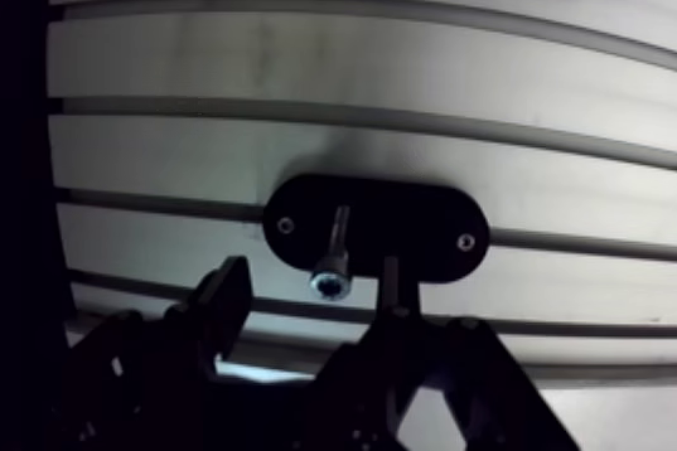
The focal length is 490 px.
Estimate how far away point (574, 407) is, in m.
0.255
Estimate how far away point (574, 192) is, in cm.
22.2
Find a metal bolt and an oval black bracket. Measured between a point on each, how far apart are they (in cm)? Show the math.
Metal bolt: pixel (464, 241), depth: about 21.7 cm
Oval black bracket: pixel (417, 223), depth: about 21.5 cm
Gap in the image plane: about 2.2 cm
Depth gap = 21.7 - 21.5 = 0.2 cm
Straight-line distance = sqrt(gap in the image plane^2 + depth gap^2) = sqrt(2.2^2 + 0.2^2) = 2.2 cm
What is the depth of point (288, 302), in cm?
24.6
